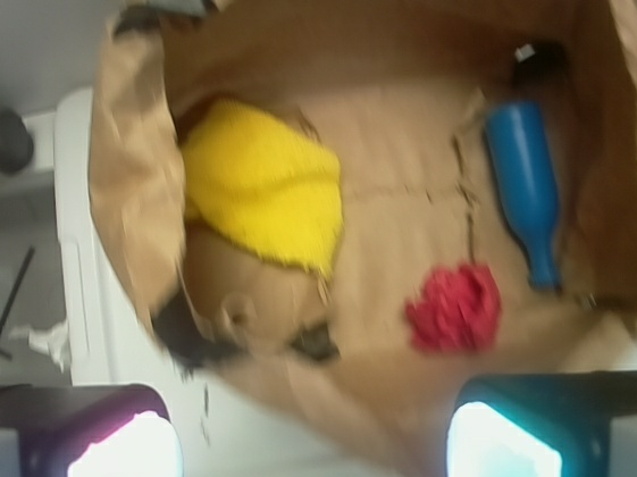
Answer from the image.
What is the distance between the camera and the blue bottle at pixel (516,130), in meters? 0.210 meters
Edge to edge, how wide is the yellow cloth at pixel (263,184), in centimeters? 10.4 centimeters
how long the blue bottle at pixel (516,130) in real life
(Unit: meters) 0.111 meters
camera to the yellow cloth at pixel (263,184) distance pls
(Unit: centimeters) 22.0 centimeters
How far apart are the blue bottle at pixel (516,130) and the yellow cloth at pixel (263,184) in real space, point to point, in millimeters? 150 millimeters
